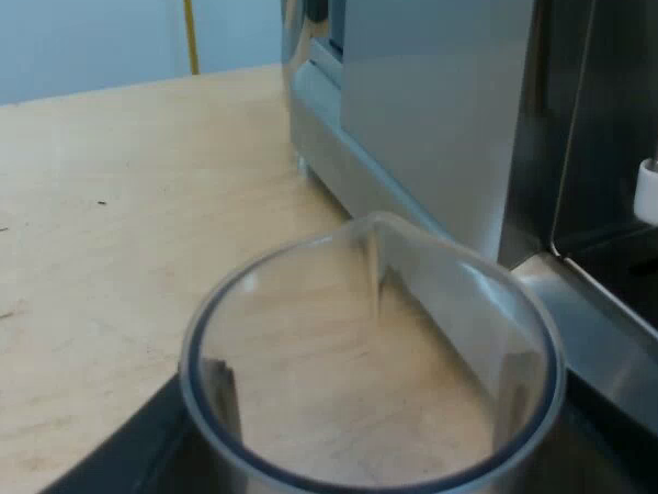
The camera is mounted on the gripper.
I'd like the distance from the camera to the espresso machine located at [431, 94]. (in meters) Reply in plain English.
Its depth is about 0.214 m.
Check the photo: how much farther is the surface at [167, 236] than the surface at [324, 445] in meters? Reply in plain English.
Roughly 0.100 m.
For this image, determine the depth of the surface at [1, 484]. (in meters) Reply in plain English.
Its depth is about 0.206 m.
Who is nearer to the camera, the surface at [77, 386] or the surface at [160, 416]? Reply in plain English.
Looks like the surface at [160, 416].
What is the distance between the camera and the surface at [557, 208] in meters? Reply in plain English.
Approximately 0.200 m.
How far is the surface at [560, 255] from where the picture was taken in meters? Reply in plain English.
Roughly 0.205 m.
